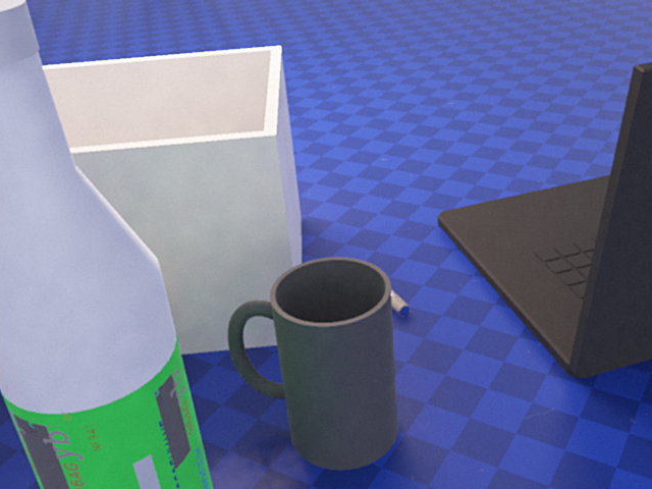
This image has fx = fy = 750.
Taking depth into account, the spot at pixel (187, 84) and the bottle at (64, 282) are 0.409 m apart.
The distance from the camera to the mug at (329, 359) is 0.416 m.
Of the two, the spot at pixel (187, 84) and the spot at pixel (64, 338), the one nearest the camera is the spot at pixel (64, 338).
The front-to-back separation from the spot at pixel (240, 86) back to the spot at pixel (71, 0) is 1.029 m.
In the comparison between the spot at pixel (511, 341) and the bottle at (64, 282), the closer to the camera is the bottle at (64, 282).
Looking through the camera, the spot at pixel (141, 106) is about 0.674 m away.
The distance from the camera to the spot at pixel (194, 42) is 1.324 m.
